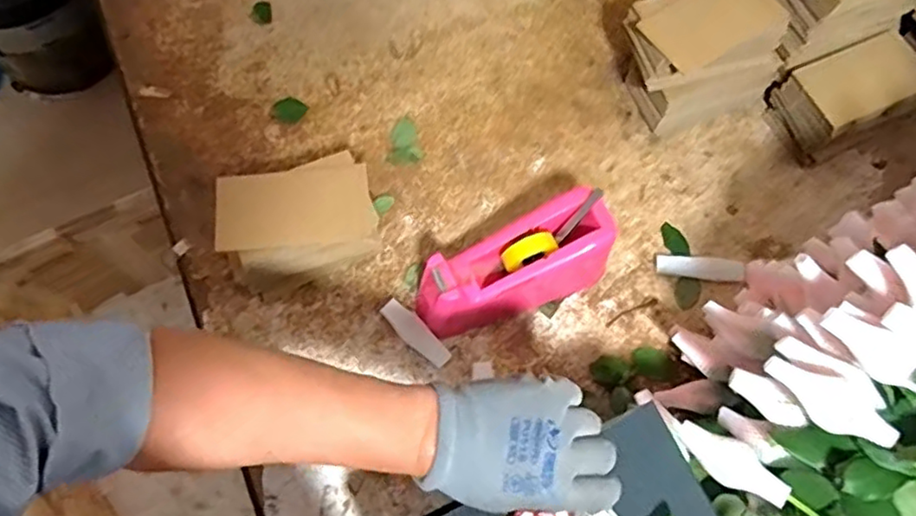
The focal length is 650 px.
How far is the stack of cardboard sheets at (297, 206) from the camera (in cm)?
65.9
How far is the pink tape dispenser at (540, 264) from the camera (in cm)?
65.0
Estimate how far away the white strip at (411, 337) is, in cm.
67.0
